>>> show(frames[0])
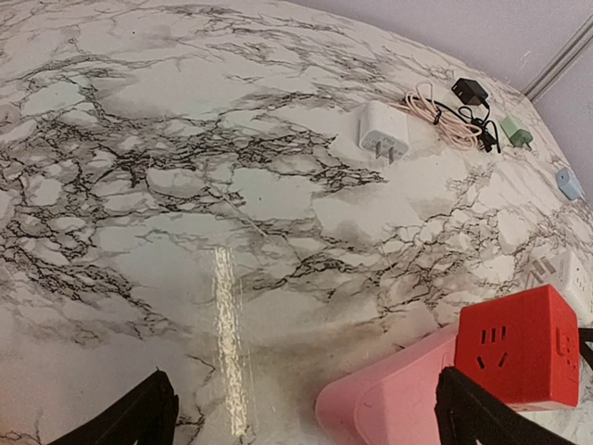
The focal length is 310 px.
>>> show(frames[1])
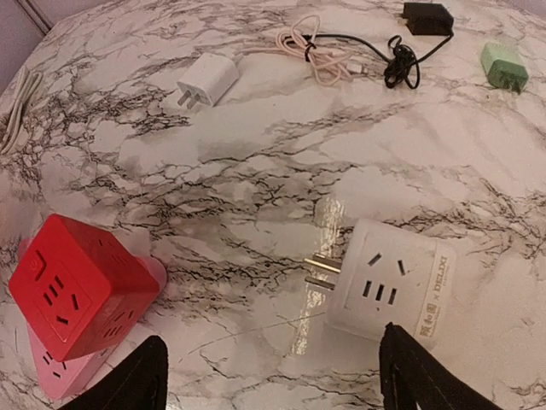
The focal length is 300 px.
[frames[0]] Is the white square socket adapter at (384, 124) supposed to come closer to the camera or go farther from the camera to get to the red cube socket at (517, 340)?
Closer
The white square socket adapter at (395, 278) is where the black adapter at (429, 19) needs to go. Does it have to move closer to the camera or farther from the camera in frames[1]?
Closer
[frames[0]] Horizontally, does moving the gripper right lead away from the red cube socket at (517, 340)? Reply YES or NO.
NO
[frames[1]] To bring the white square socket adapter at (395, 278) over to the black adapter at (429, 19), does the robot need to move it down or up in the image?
Up
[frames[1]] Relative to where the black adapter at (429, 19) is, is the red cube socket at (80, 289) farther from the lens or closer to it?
Closer
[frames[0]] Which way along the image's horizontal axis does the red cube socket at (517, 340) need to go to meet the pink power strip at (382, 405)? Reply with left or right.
Left
